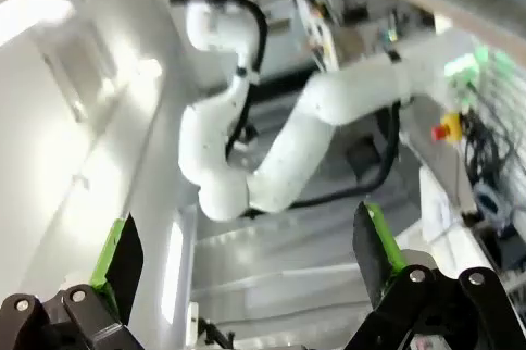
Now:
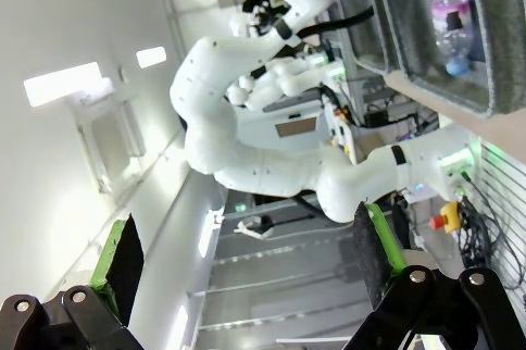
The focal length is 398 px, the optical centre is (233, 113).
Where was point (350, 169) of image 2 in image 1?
[347, 83]
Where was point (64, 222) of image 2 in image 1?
[44, 159]
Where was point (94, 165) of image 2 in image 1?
[66, 94]
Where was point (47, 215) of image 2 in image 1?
[26, 157]
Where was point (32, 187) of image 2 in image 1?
[5, 131]
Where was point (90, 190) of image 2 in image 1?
[67, 122]
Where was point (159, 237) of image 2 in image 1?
[143, 160]
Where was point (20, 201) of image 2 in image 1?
out of view
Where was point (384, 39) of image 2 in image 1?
out of view
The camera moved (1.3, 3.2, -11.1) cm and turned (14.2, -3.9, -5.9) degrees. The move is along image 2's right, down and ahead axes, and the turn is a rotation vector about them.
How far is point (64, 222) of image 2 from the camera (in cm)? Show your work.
Same point in image 1: (44, 159)
Lens distortion: too large to triangulate
Depth: about 225.6 cm
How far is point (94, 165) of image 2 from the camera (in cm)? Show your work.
Same point in image 1: (66, 94)
Lens distortion: too large to triangulate
Depth: about 274.4 cm
